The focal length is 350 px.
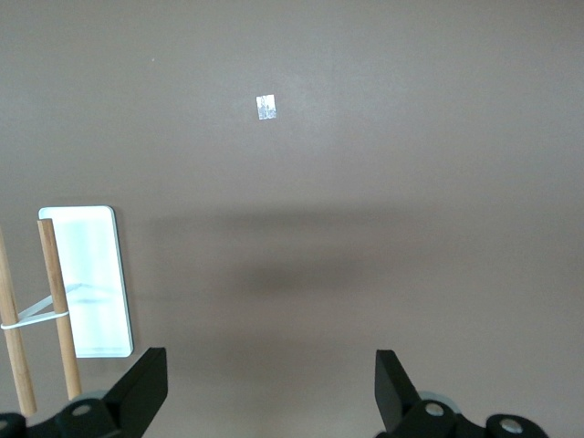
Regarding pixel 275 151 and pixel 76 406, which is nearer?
pixel 76 406

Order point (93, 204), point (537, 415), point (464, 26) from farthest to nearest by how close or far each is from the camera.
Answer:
1. point (537, 415)
2. point (93, 204)
3. point (464, 26)

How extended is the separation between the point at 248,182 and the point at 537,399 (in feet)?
1.87

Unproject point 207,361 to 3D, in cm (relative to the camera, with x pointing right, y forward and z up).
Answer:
(-13.9, 55.9, -22.0)

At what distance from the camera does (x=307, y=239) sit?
1.687ft

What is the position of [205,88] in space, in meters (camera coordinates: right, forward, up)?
(-0.120, 0.473, 0.180)

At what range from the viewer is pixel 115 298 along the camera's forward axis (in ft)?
1.75

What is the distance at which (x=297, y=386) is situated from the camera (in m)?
0.56

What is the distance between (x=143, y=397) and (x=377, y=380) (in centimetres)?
9.1

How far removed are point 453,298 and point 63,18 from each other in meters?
0.67

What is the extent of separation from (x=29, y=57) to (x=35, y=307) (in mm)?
331

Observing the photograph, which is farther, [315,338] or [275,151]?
[315,338]

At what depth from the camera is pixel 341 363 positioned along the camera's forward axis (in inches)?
21.87

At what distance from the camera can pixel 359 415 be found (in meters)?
0.57

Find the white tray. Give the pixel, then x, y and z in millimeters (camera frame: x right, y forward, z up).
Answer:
(91,275), at (-305, 527, -78)

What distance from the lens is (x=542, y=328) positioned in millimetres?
537

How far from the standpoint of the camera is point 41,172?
501 mm

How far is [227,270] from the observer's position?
0.53 meters
